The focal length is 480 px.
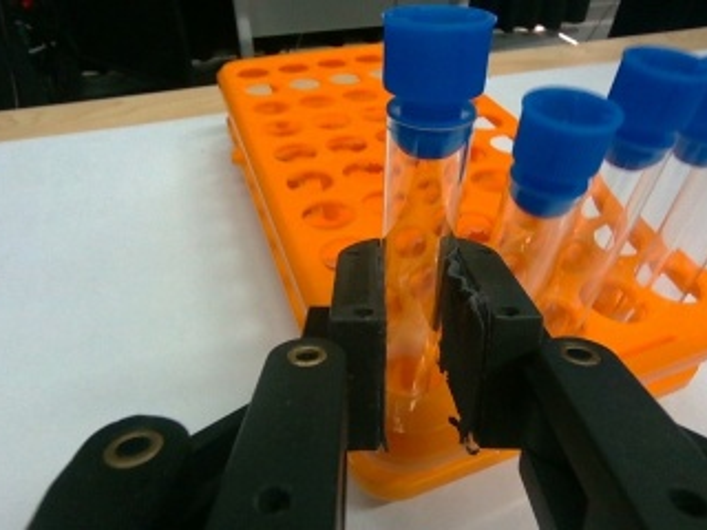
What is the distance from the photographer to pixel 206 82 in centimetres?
181.5

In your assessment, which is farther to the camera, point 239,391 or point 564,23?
point 564,23

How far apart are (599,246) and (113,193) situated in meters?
0.24

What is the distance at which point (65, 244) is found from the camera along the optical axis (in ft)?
0.76

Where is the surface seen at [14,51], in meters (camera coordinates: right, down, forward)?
(-0.789, -0.497, 1.136)

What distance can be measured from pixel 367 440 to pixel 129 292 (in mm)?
160

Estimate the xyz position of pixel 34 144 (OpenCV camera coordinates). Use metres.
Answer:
(-0.193, -0.073, 0.294)

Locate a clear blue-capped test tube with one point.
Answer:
(427, 186)

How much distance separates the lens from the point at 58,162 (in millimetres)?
282

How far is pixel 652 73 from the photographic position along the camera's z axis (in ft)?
0.27

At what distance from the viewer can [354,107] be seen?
23.2cm

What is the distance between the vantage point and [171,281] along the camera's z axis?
0.698ft

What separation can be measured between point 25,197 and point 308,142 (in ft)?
0.53

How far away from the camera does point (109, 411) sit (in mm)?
167

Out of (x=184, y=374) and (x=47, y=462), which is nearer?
(x=47, y=462)

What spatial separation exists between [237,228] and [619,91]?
0.19 meters

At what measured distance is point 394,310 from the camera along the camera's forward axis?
9.0 cm

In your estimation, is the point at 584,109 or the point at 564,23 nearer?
the point at 584,109
